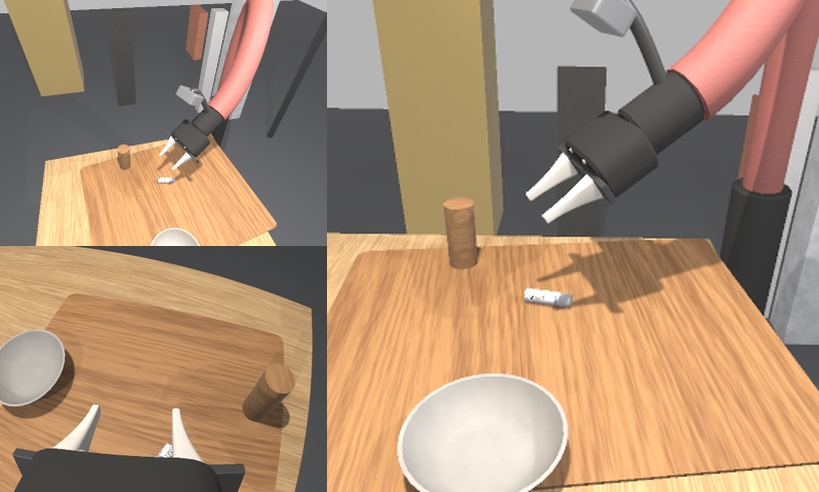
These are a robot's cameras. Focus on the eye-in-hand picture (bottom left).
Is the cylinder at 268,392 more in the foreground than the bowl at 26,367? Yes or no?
Yes
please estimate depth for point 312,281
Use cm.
Approximately 186.7 cm
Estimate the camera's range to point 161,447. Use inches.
Approximately 10.5 in
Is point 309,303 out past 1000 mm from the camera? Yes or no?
Yes
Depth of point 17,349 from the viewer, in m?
Approximately 0.315 m
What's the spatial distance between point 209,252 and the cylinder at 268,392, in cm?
Approximately 208.0 cm
